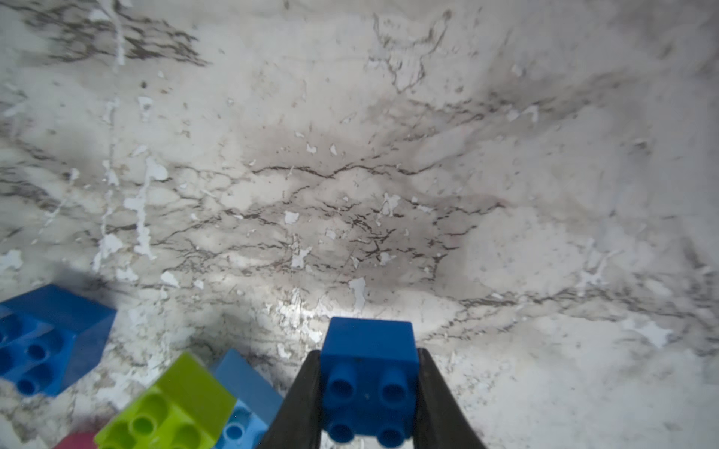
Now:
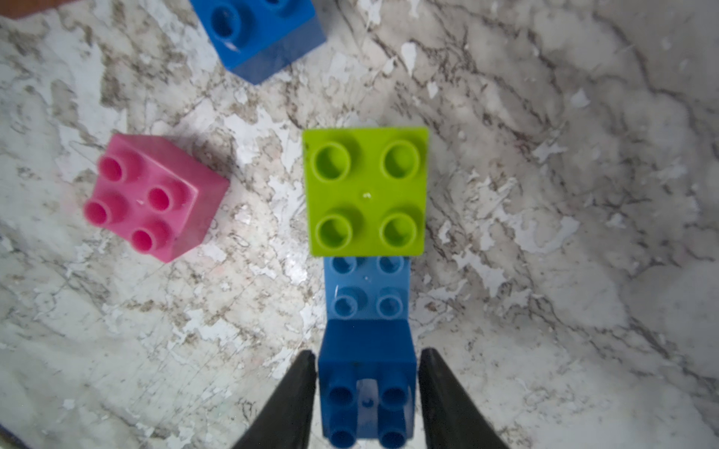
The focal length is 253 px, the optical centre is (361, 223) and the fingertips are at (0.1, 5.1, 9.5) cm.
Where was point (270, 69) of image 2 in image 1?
[99, 350]
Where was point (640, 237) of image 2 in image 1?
[412, 253]
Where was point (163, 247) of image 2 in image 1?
out of view
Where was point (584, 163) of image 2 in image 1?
[331, 246]
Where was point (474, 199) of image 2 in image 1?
[282, 318]
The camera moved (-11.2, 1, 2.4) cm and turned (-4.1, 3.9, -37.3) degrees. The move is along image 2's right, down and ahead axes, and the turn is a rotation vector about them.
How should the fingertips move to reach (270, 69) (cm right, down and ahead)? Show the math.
In image 1: (99, 350)
Lens distortion: small
Without the rotation = (99, 350) rotated by (4.1, -3.9, 37.3) degrees = (43, 138)
Disparity in x = 43 - 270 = -227 px
Pixels from centre = 43 - 361 = -318 px
Depth = (focal length * move right - pixels from centre * move ahead) / disparity = (253 * (-11.2) - (-318) * 2.4) / (-227) = (-2833.6 - (-763.2)) / (-227) = -2070.4 / (-227) = 9.1 cm
Right of the camera: about -3.3 cm
Down from the camera: about -5.2 cm
Offset = (right, down, depth) - fingertips = (-3.3, -5.2, 9.1) - (0.1, 5.1, 9.5) = (-3.4, -10.3, -0.4) cm
Would the fingertips close on that exact spot? no
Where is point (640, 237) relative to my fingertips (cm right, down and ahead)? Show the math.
In image 1: (412, 253)
Lens distortion: small
Without the rotation = (412, 253) rotated by (4.1, -3.9, 37.3) degrees = (373, 255)
Disparity in x = 373 - 640 = -267 px
Pixels from centre = 373 - 361 = 12 px
Depth = (focal length * move right - pixels from centre * move ahead) / disparity = (253 * (-11.2) - 12 * 2.4) / (-267) = (-2833.6 - 28.8) / (-267) = -2862.4 / (-267) = 10.7 cm
Right of the camera = (x - centre x) * depth / focal length = (640 - 361) * 10.7 / 253 = 11.8 cm
Down from the camera = (y - centre y) * depth / focal length = (237 - 223) * 10.7 / 253 = 0.6 cm
Offset = (right, down, depth) - fingertips = (11.8, 0.6, 10.7) - (0.1, 5.1, 9.5) = (11.7, -4.5, 1.2) cm
Would the fingertips close on that exact spot? no
